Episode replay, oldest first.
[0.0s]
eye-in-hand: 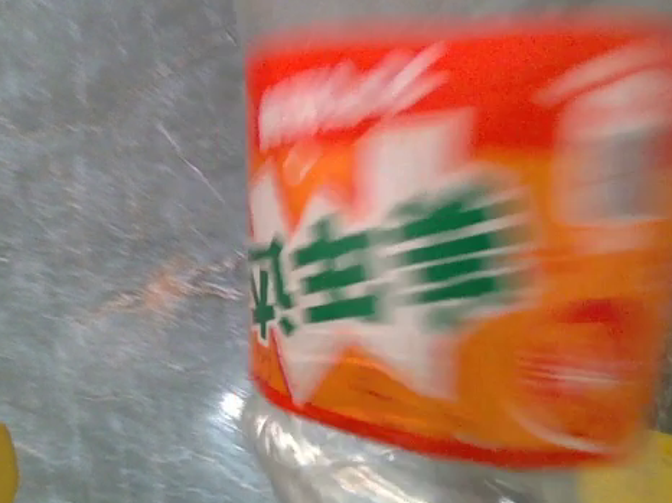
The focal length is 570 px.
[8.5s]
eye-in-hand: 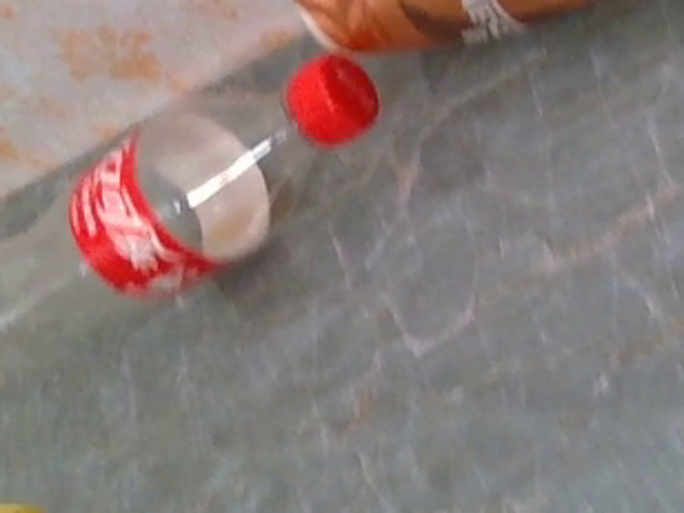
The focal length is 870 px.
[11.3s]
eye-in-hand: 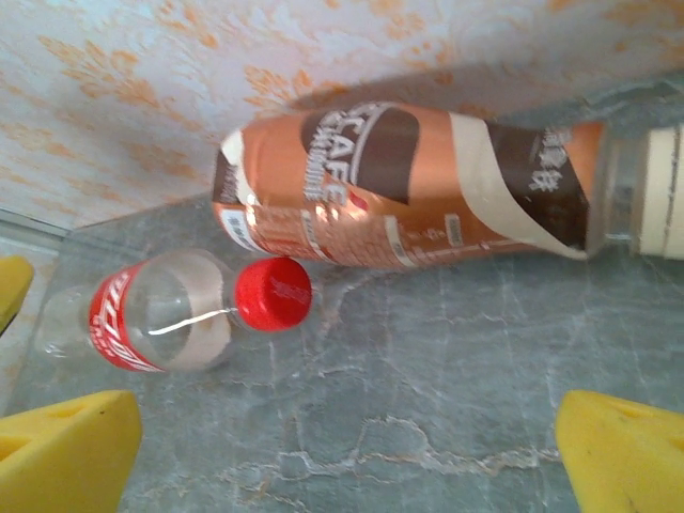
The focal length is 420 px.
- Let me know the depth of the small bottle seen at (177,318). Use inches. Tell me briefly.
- Roughly 8.0 inches.
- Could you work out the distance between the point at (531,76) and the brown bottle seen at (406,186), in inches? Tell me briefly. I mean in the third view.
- Best guess: 2.9 inches.
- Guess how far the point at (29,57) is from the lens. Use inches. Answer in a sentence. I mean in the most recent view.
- I'd estimate 7.8 inches.
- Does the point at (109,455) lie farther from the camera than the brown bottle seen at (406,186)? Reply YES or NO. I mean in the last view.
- NO
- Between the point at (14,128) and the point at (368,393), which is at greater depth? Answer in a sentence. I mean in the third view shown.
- The farther one is the point at (14,128).
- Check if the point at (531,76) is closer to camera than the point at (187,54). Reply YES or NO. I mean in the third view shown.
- YES
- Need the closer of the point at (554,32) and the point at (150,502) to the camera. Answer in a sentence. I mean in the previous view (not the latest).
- The point at (554,32) is closer.
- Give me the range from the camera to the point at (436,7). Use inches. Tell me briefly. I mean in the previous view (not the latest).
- Depth: 10.4 inches.
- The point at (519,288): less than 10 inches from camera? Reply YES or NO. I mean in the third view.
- YES
